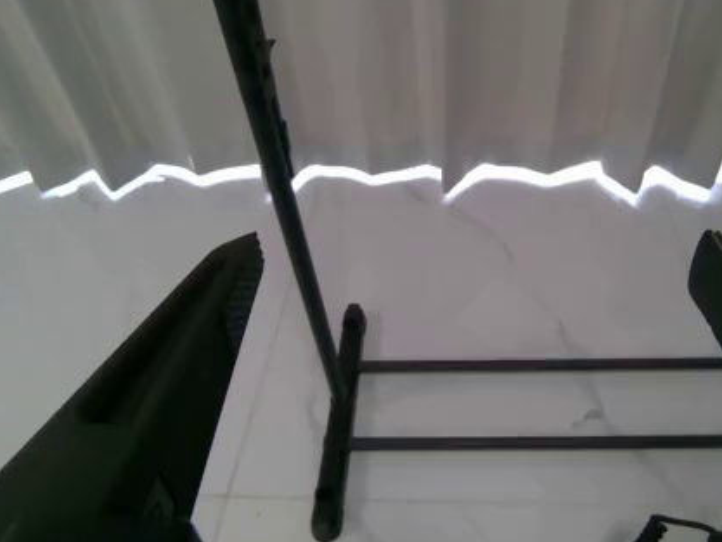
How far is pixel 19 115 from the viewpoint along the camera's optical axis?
4.401ft

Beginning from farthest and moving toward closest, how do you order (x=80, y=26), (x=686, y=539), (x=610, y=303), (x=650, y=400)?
1. (x=80, y=26)
2. (x=610, y=303)
3. (x=650, y=400)
4. (x=686, y=539)

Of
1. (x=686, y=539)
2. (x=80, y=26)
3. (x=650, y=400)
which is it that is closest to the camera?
(x=686, y=539)

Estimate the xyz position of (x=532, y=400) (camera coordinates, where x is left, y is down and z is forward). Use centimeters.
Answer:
(-28.2, 21.3, 89.2)

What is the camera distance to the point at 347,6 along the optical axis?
1092mm

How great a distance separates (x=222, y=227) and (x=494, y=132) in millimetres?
649

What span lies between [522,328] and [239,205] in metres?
0.718

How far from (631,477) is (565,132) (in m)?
0.753

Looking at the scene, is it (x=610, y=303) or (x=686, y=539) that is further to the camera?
(x=610, y=303)

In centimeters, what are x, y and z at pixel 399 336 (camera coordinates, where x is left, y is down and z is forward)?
(-7.4, 12.0, 102.2)

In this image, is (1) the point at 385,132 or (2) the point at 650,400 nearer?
(2) the point at 650,400

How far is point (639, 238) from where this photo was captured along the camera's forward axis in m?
1.125

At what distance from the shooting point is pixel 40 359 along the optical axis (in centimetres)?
108.7

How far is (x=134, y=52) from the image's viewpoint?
1.241m

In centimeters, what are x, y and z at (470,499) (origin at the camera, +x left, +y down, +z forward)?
(-15.9, 32.9, 79.5)

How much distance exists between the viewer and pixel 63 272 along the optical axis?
1247 mm

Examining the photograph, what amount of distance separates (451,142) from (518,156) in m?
0.181

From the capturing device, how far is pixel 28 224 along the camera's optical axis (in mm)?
1379

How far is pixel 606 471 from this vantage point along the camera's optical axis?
2.597 ft

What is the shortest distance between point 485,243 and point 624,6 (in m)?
0.534

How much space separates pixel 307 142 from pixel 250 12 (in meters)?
0.938

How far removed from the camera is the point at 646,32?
1.006m
